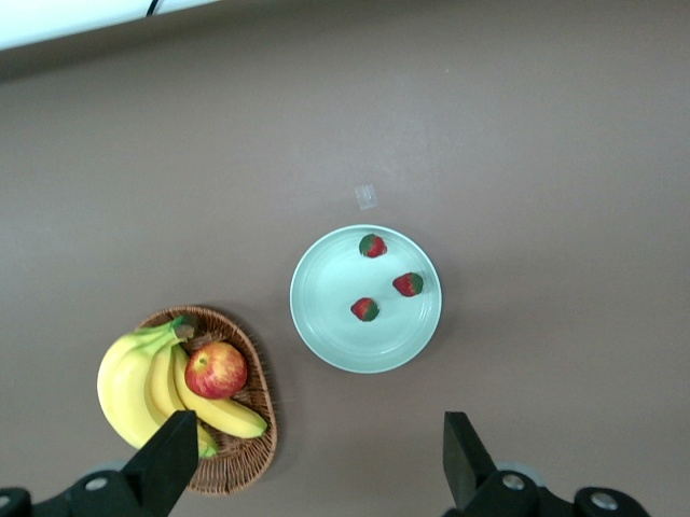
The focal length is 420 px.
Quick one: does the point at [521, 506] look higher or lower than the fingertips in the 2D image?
The point at [521, 506] is lower in the 2D image.
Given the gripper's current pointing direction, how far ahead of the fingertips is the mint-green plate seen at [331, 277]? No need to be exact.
Looks like 40cm.
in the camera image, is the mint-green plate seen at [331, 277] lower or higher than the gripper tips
In the camera image, the mint-green plate seen at [331, 277] appears higher than the gripper tips.
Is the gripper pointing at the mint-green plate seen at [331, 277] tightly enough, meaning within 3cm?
Yes
